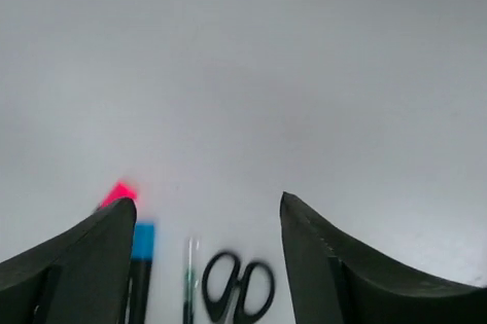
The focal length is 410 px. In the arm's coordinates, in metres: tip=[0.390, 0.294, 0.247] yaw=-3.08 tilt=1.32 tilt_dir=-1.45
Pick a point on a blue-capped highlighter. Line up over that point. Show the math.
Blue-capped highlighter: at (135, 298)
Where the gripper would land: (283, 282)
Error right in the picture ≈ -0.131 m
Error up in the picture ≈ -0.009 m
Picture right, in the arm's axes = (cos(yaw), sin(yaw)) = (cos(-3.08), sin(-3.08)) = (-0.998, -0.062)
Picture up, in the arm's axes = (-sin(yaw), cos(yaw)) = (0.062, -0.998)
Move = error right × picture right + error up × picture up = -0.131 × (-0.998, -0.062) + (-0.009) × (0.062, -0.998) = (0.130, 0.017) m
Target = tip + move = (0.390, 0.294) + (0.130, 0.017) = (0.520, 0.311) m
Distance to move = √(0.130² + 0.017²) = 0.131 m
Lined up before moving (within 0.02 m)? 0.131 ≥ 0.02, so no
